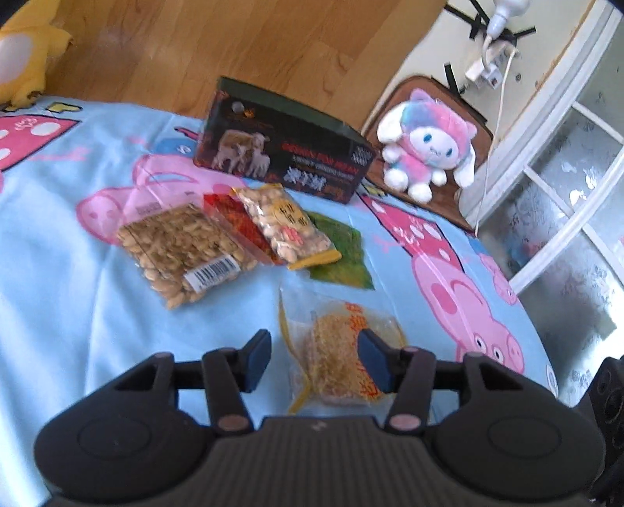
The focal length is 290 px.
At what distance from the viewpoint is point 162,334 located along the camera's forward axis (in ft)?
0.460

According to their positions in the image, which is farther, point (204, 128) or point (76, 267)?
point (204, 128)

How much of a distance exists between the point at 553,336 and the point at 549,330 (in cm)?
2.0

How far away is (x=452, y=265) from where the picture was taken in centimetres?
41.6

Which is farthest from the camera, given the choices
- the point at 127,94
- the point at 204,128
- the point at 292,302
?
the point at 127,94

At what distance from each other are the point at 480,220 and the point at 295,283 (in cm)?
73.6

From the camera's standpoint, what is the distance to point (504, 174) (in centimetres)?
66.8

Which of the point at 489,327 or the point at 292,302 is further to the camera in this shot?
the point at 489,327

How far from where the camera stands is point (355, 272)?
26.8 centimetres

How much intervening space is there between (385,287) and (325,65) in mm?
400

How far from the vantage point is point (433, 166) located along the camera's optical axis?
0.506 metres

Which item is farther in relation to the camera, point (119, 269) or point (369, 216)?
point (369, 216)

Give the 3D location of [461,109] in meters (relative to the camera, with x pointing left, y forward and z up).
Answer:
(-0.319, 0.518, 0.353)

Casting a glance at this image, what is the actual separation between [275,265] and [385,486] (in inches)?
7.52

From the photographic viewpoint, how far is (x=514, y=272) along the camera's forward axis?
2.110 ft

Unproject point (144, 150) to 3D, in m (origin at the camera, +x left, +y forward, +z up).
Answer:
(0.178, 0.241, 0.120)

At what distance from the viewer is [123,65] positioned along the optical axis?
11.32 inches

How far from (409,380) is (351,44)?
1.725ft

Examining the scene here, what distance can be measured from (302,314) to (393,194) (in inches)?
14.80

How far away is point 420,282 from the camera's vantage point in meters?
0.323

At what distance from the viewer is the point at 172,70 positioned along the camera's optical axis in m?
0.333

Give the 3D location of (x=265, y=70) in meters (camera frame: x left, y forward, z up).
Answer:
(0.090, 0.397, 0.331)

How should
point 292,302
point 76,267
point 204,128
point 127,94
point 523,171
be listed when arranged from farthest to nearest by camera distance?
point 523,171, point 127,94, point 204,128, point 292,302, point 76,267
